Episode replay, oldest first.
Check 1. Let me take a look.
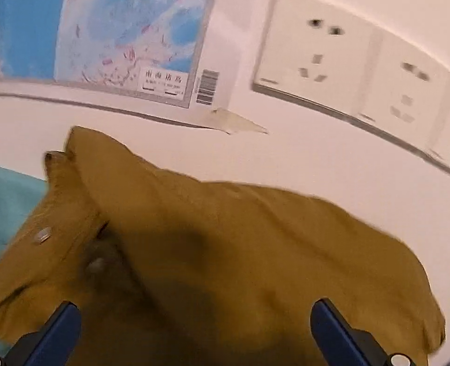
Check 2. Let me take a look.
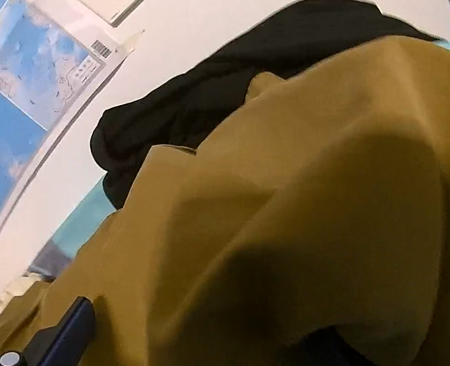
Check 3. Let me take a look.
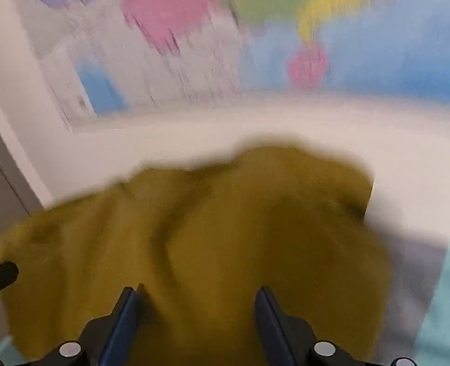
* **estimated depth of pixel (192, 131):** 0.345 metres
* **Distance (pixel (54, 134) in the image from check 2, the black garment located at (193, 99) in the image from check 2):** 0.236 metres
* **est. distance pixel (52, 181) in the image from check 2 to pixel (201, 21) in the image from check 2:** 0.326 metres
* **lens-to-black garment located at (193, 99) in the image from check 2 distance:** 0.282 metres
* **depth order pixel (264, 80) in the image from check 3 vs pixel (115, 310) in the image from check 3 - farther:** Pixel (264, 80) in the image from check 3
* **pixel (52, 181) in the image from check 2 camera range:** 0.395 metres
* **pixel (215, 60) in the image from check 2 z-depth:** 0.274 metres
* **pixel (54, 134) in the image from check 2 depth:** 0.368 metres
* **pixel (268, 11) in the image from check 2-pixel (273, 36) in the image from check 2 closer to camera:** Pixel (273, 36) in the image from check 2
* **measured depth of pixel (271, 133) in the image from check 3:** 0.273 metres
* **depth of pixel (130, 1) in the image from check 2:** 0.314 metres
